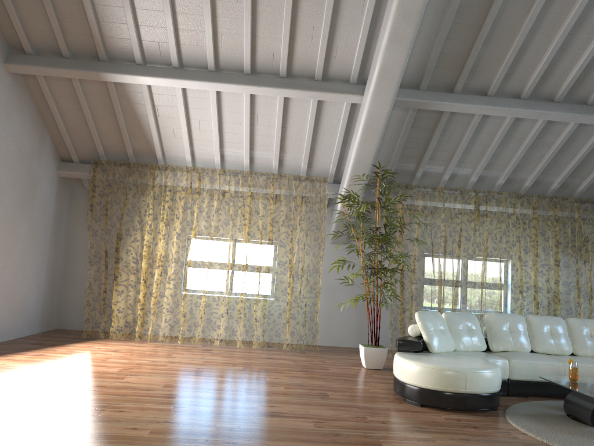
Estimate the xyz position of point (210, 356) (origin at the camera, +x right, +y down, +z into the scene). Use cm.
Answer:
(-108, 166, 640)

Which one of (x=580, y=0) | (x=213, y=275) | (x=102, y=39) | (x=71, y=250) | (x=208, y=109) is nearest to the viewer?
(x=580, y=0)

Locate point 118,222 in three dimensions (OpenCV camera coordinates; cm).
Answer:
(-570, -3, 1638)

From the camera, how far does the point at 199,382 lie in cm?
481

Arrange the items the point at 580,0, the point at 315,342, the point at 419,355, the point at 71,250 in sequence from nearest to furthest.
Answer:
the point at 419,355
the point at 580,0
the point at 71,250
the point at 315,342

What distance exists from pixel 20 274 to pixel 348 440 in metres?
5.26

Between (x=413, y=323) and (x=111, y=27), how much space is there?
9.53 meters

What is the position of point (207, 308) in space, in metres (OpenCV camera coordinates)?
(-2.58, 2.48, 14.93)

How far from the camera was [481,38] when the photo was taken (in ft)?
18.5

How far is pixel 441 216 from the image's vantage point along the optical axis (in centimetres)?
1296

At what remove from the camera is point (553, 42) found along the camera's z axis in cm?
569

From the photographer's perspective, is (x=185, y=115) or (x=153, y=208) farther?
(x=153, y=208)

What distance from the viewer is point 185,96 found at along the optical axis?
661cm

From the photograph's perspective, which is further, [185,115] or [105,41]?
[185,115]

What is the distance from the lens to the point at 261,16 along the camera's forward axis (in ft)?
18.3

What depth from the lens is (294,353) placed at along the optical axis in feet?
23.3

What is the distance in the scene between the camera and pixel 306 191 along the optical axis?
46.3ft

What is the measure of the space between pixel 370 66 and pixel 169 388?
13.7ft

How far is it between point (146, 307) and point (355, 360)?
1027 centimetres

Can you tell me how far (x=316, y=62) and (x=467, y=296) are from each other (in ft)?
27.3

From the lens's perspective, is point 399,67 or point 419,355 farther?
point 399,67

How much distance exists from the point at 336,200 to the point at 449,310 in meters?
5.88

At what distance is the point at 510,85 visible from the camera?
627 centimetres
